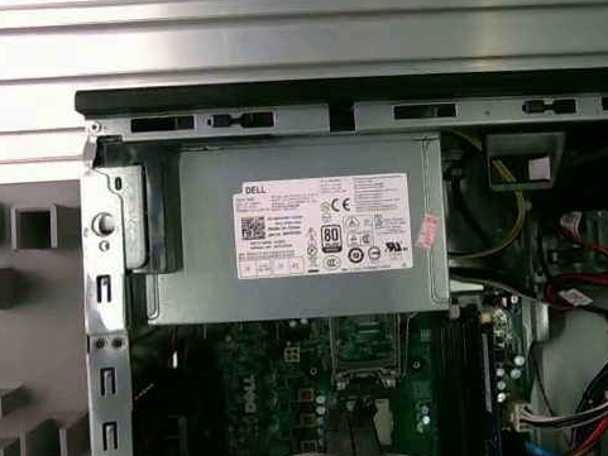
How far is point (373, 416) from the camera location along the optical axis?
353 mm

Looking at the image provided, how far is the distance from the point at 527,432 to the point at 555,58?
0.283 meters

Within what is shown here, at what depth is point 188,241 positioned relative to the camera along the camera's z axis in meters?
0.222

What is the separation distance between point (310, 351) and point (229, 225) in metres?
0.169

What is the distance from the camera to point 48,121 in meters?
0.385

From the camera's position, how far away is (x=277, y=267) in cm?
22.1

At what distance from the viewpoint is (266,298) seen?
22.1 centimetres

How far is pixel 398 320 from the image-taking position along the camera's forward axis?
355 millimetres

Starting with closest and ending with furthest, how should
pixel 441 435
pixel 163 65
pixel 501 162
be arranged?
pixel 501 162 → pixel 441 435 → pixel 163 65

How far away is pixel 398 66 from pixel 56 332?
1.073 feet

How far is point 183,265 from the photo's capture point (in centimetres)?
22.1

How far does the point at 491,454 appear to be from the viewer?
339 mm

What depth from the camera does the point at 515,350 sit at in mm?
358

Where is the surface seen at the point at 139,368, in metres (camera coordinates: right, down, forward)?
(-0.074, 0.063, 0.226)

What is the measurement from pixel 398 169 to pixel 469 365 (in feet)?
0.641

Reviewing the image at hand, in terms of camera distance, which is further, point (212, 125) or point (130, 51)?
point (130, 51)

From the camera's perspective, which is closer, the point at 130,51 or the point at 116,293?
the point at 116,293

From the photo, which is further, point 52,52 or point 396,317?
point 52,52

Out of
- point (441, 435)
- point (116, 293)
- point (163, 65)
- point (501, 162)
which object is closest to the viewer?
point (116, 293)

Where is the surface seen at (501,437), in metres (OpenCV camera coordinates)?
(0.137, 0.146, 0.341)

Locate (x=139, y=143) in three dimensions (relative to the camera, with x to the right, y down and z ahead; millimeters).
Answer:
(-69, -36, 214)

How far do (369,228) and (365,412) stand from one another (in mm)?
187

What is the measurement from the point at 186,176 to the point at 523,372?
0.919 feet
